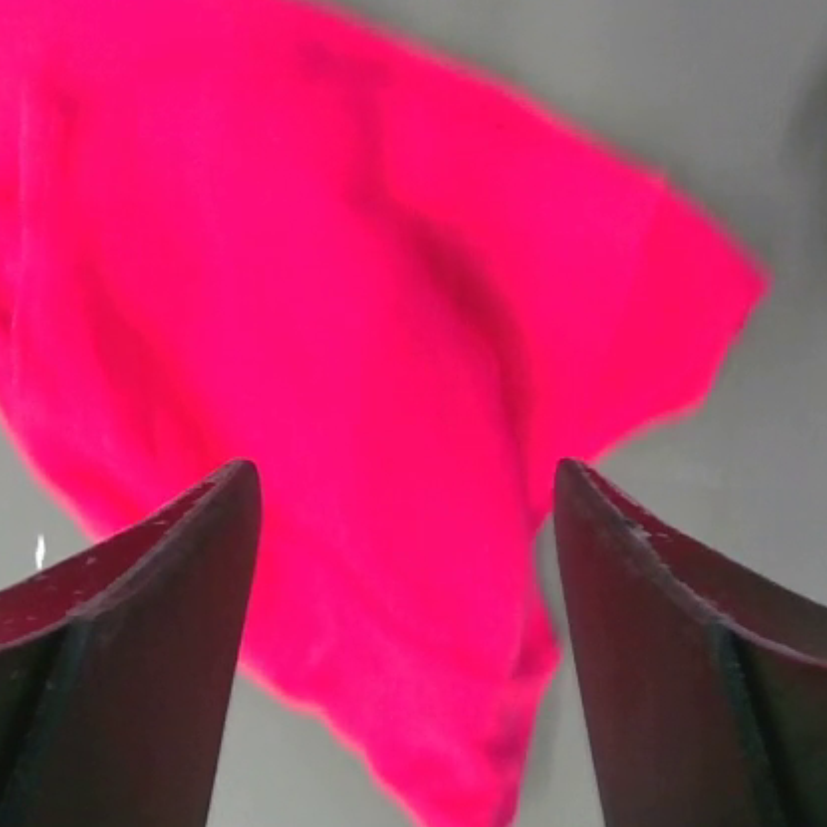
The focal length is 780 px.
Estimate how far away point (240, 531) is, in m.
0.130
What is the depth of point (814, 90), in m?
0.221
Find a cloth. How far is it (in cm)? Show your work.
Location: (214, 222)
Endpoints: (80, 517), (322, 6)
Apparent span = √((322 - 80)² + (517 - 6)²) = 565 px
Real span ≈ 17.2 cm
Distance from the camera = focal length · real span / apparent span = 780 · 17.2 / 565 = 23.7 cm
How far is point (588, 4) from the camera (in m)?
0.223
